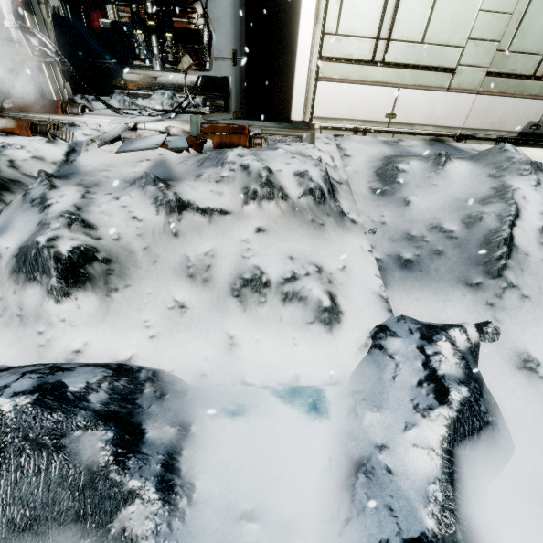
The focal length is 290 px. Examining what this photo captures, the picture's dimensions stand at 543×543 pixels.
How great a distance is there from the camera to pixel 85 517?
2.06m

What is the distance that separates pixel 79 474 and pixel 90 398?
52 centimetres

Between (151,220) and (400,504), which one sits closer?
(400,504)

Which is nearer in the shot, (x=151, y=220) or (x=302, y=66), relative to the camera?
(x=151, y=220)

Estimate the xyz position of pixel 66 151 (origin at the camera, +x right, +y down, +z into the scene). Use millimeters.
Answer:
(-3603, -2118, 5183)

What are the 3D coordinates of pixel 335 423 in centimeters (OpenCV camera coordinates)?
(62, 146, 283)

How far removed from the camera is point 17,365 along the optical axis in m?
2.97

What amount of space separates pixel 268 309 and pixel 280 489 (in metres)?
1.67

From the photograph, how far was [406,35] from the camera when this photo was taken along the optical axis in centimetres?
568

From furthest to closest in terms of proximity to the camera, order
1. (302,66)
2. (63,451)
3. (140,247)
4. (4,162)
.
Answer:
(302,66)
(4,162)
(140,247)
(63,451)

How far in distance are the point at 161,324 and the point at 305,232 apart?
223cm

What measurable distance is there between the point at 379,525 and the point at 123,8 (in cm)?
1688

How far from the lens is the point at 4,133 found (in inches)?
208

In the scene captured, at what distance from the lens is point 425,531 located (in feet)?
6.67

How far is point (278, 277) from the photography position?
3.47 meters

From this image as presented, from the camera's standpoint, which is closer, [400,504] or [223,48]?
[400,504]

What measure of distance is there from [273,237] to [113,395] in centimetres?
249

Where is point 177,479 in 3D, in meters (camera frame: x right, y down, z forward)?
(-0.71, 1.59, 2.28)

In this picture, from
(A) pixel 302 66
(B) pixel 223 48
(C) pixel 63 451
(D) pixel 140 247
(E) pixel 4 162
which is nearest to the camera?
(C) pixel 63 451

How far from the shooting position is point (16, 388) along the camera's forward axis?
87.9 inches

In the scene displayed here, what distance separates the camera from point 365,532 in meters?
2.09

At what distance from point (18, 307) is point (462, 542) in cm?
446

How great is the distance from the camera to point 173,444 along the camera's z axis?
244 centimetres
